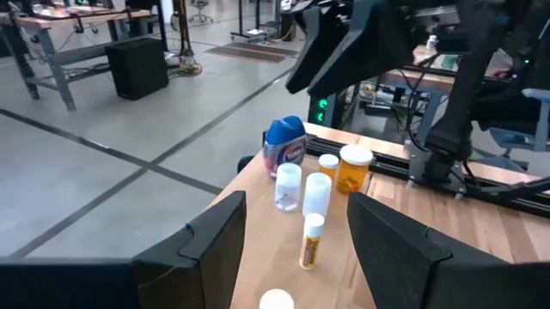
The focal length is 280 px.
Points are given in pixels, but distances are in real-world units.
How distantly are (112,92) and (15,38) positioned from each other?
0.949 meters

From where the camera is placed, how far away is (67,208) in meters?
1.743

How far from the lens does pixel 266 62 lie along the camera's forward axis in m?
4.848

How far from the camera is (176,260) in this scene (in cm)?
5.7

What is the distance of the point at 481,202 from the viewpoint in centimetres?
64.2

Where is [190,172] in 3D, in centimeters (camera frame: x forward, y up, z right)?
(211.8, -11.5, -65.8)

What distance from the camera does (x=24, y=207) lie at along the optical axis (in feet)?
5.687

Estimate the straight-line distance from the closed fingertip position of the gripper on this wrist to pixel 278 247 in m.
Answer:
0.241

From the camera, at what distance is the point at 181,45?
4512mm

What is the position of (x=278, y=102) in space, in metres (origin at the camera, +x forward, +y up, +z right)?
(3.362, 0.656, 0.014)

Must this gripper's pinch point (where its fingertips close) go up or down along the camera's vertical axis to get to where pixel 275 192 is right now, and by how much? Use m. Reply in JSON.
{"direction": "down", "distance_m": 0.034}

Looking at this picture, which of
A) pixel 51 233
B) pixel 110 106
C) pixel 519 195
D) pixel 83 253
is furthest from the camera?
pixel 110 106

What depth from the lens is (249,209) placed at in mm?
385

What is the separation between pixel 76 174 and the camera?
2.033 m

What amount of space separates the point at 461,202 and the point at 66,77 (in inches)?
140.87

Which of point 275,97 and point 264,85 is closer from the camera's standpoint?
point 275,97

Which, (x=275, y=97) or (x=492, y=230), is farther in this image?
(x=275, y=97)

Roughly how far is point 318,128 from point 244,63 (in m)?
4.100

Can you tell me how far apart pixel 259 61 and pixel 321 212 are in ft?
15.776

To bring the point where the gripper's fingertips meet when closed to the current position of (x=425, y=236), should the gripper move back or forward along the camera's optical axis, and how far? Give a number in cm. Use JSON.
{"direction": "back", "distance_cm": 4.0}

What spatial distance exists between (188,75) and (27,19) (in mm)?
1848

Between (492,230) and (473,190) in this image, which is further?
(473,190)

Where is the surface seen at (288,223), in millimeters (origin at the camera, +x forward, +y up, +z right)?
(365, -87, 15)

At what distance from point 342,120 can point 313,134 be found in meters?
1.731

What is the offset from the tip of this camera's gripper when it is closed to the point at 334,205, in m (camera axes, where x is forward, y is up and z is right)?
(0.290, -0.051, 0.073)

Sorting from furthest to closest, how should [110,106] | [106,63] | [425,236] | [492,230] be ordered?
[106,63]
[110,106]
[492,230]
[425,236]

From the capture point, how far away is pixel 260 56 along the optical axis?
513.8 cm
